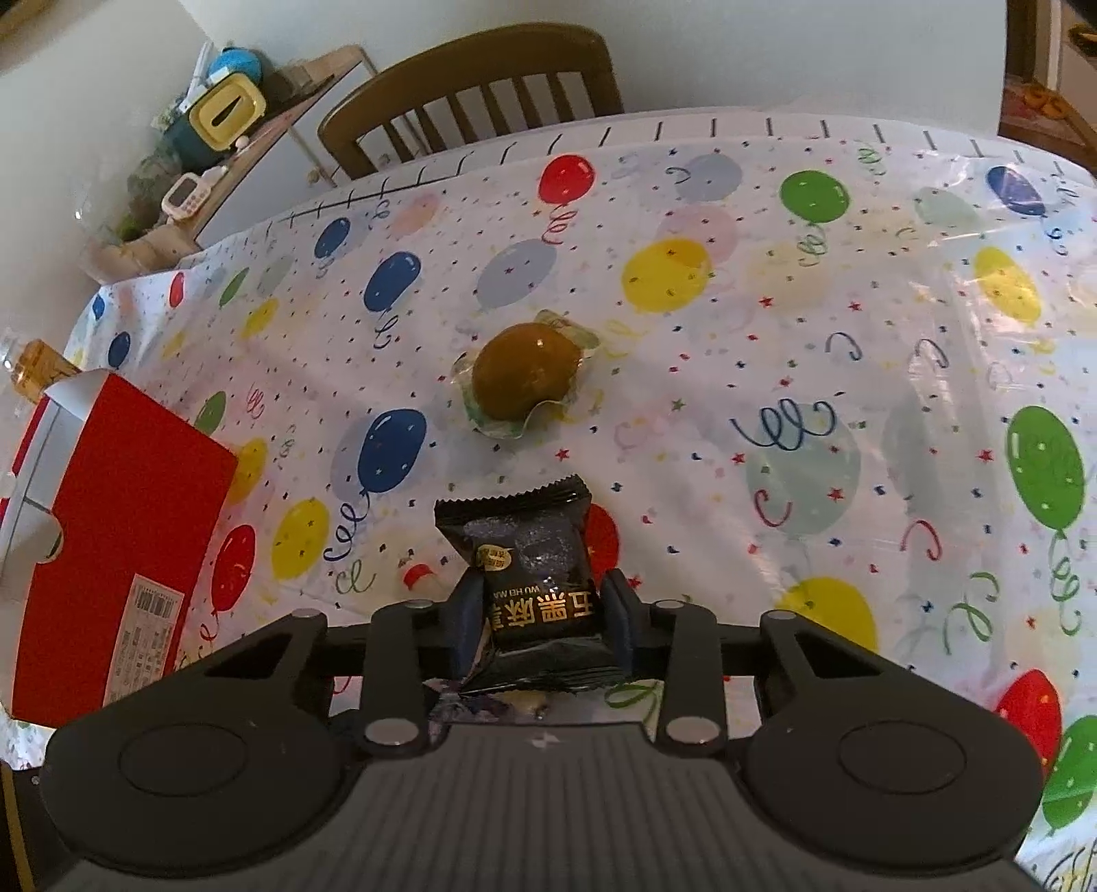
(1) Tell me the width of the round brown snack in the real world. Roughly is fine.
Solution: ~5 cm.
